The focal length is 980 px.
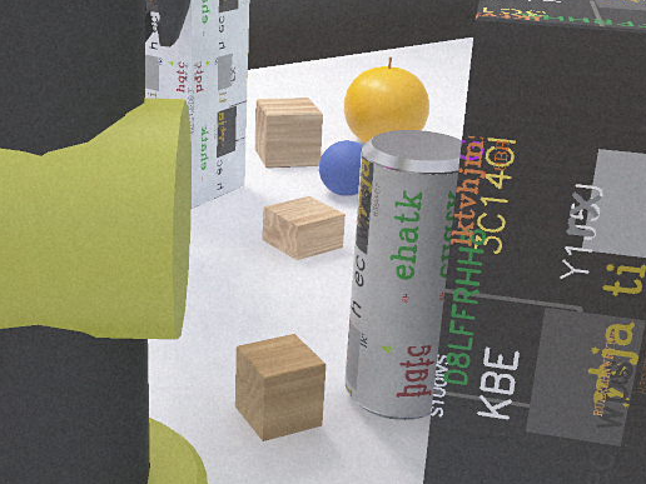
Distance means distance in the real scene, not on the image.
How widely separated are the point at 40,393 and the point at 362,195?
18.6cm

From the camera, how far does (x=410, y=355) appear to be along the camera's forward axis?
0.463m

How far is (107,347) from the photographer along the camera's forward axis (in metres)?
0.322

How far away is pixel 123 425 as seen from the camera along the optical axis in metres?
0.339

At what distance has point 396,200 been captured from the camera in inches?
17.08

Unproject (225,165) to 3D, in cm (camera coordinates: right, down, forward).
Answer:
(-7.4, -5.8, 73.7)

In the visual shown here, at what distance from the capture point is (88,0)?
0.285m

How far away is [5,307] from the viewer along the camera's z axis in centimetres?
29.8

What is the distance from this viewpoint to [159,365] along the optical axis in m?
0.514

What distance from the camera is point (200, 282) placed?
607mm

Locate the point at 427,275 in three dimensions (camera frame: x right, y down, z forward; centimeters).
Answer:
(4.7, 1.5, 44.7)

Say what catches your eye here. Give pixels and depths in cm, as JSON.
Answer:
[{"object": "block", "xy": [303, 228], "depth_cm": 63.7}, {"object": "ball", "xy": [342, 168], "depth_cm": 73.1}, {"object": "box", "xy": [574, 277], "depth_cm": 29.3}]
